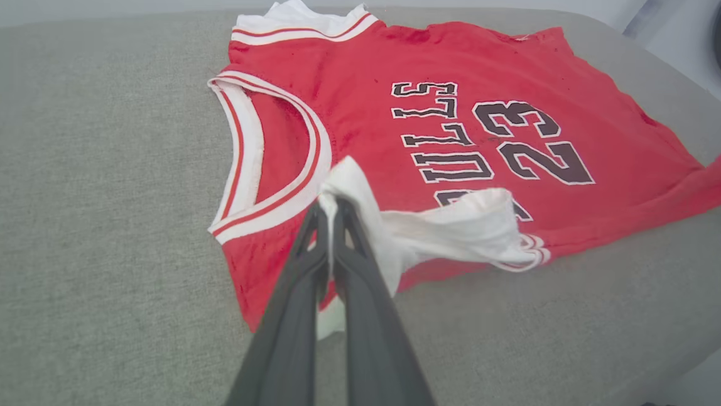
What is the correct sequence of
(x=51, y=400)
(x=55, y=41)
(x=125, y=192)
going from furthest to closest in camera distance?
(x=55, y=41) → (x=125, y=192) → (x=51, y=400)

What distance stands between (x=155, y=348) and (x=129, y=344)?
0.046 feet

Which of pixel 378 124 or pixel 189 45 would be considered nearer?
pixel 378 124

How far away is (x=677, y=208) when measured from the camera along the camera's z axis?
28.2 centimetres

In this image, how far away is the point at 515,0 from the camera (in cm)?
74.1

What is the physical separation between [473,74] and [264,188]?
263 millimetres

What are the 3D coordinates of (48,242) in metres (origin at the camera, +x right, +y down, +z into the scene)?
(-0.188, 0.025, 0.169)

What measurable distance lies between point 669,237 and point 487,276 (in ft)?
0.642

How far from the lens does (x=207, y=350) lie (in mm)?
162

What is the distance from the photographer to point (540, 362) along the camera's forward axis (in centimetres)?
19.7

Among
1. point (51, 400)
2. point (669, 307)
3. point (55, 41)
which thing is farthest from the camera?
point (55, 41)

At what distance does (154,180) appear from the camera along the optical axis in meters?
0.202

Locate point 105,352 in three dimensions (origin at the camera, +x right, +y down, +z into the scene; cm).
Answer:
(-13.3, 7.8, 15.1)

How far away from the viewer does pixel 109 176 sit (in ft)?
0.650

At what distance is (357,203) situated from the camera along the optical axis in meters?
0.095

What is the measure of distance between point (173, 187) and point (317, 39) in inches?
8.27

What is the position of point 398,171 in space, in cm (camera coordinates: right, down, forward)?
(3.0, -2.5, 24.0)

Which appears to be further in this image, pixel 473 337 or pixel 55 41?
pixel 55 41

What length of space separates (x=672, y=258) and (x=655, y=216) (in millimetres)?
37

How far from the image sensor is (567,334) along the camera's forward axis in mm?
211

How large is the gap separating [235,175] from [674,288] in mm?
358

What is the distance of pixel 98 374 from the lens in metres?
0.146

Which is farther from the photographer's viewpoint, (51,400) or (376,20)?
(376,20)
